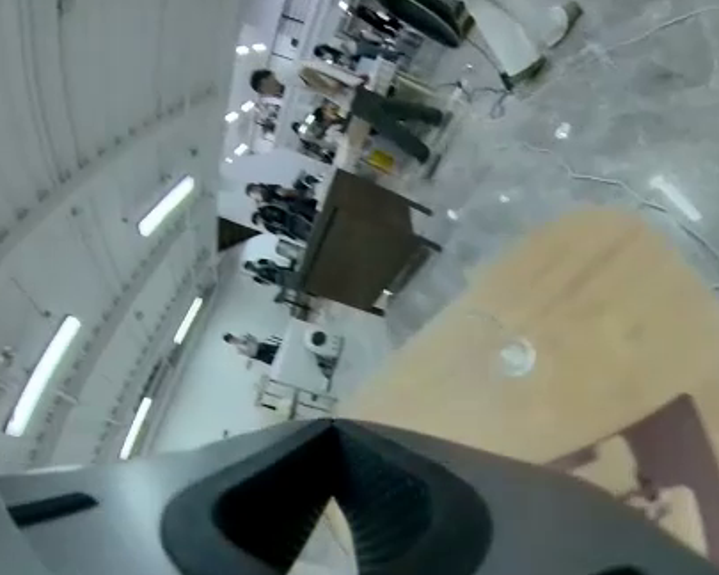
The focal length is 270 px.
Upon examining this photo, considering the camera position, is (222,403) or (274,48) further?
(222,403)

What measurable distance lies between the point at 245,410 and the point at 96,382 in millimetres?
2434

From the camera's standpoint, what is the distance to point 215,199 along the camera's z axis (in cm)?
382.2

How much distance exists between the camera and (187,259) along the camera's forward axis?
3932 millimetres

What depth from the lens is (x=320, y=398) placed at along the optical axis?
8.728ft

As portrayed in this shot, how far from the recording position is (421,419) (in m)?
0.54

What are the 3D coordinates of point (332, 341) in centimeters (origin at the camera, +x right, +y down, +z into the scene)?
(-26.7, 55.4, 268.3)

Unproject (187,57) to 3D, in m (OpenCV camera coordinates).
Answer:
(-1.843, -2.577, 2.041)

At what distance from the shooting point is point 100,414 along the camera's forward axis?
240.5cm

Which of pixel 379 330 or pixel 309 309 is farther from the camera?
pixel 309 309

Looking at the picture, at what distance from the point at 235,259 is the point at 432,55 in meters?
4.42

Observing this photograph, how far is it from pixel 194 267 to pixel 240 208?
135.7 cm

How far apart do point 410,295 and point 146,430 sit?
190.60 inches

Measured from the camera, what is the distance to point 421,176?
2221 mm

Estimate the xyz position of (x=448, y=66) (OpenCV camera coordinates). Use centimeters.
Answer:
(96.5, -226.9, 225.7)

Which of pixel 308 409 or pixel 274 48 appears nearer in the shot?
pixel 308 409

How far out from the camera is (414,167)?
244.7 cm

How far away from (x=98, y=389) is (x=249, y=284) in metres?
3.01

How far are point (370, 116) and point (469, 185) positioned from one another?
3.564 ft

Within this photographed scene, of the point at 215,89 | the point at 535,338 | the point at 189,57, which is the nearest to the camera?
the point at 535,338

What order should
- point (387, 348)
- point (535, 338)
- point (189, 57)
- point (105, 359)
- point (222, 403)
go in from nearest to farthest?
point (535, 338)
point (387, 348)
point (189, 57)
point (105, 359)
point (222, 403)

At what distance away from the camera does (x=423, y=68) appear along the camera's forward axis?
2.68m

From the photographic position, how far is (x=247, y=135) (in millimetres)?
3712
